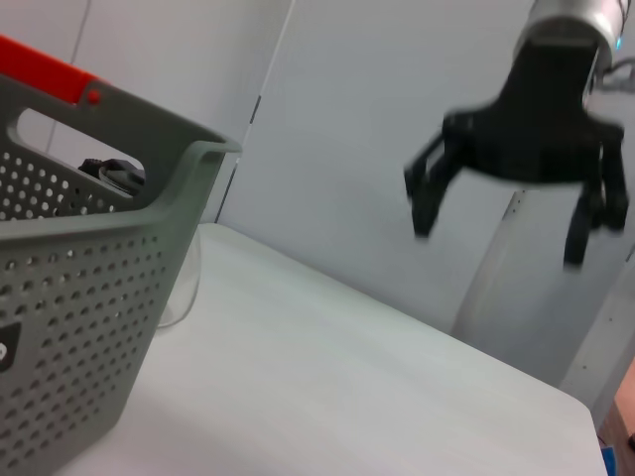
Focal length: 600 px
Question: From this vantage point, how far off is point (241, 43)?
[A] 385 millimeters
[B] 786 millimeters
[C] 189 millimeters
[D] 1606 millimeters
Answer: B

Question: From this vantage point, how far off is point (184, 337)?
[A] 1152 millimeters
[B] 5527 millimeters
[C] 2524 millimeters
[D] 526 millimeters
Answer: D

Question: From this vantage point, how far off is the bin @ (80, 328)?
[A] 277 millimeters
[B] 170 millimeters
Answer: A

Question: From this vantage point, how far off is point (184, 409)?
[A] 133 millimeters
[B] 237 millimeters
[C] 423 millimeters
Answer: C

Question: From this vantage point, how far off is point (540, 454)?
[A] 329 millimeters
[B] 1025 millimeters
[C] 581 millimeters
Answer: C

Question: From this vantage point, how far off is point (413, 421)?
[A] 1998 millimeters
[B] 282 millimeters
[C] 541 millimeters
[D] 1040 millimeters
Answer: C

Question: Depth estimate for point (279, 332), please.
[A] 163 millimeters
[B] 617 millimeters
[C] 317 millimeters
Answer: B

